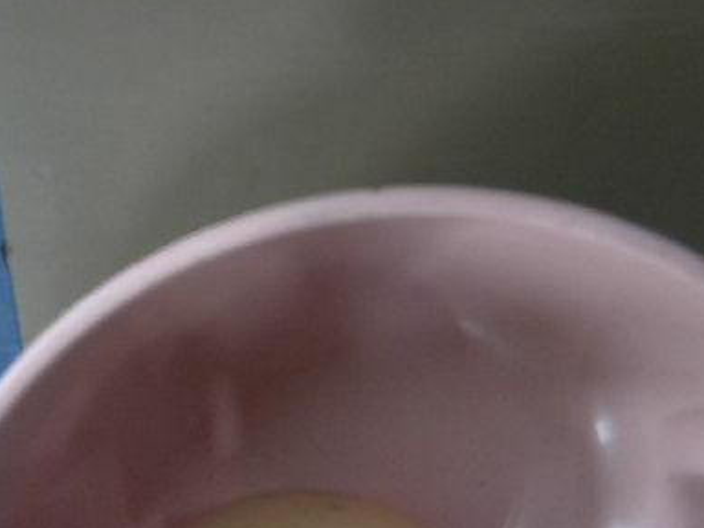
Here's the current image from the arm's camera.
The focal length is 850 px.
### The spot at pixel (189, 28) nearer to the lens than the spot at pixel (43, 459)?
No

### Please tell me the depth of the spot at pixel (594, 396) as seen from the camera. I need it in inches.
Depth: 5.8 in.

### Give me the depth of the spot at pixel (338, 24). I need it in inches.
Looks like 5.8 in.

